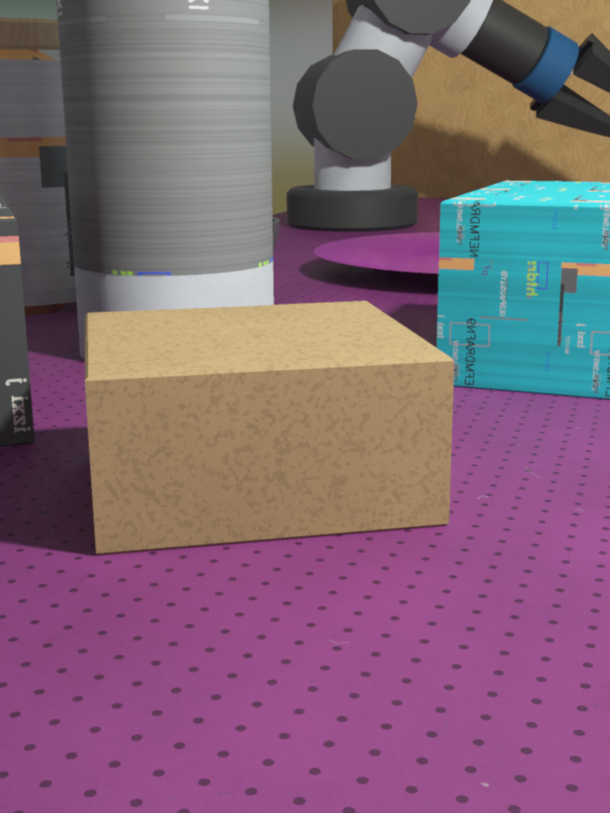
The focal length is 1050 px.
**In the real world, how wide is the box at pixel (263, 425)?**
The width of the box at pixel (263, 425) is 90 millimeters.

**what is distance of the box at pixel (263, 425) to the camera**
In camera coordinates, the box at pixel (263, 425) has a depth of 255 millimeters.

